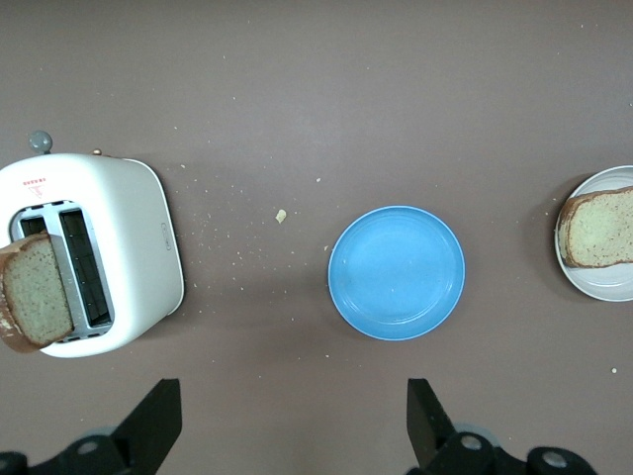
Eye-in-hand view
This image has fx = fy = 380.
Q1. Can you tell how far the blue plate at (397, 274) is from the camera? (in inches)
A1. 22.4 in

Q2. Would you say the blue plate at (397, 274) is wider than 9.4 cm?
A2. yes

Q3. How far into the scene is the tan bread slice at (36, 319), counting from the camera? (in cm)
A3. 36.4 cm

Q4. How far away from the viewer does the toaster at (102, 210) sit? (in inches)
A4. 15.7 in

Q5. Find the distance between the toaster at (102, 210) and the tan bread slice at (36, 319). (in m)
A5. 0.121 m

